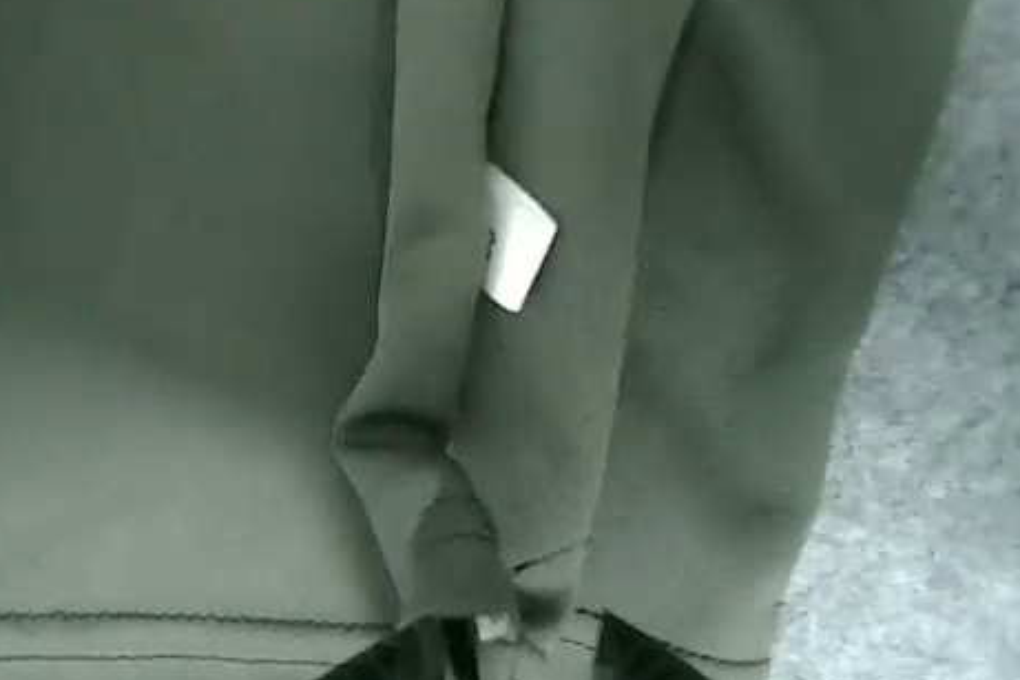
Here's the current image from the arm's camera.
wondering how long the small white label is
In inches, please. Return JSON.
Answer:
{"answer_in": 0.7}
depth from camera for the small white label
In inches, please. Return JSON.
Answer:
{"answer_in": 5.5}
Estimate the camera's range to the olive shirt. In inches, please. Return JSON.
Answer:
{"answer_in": 5.7}
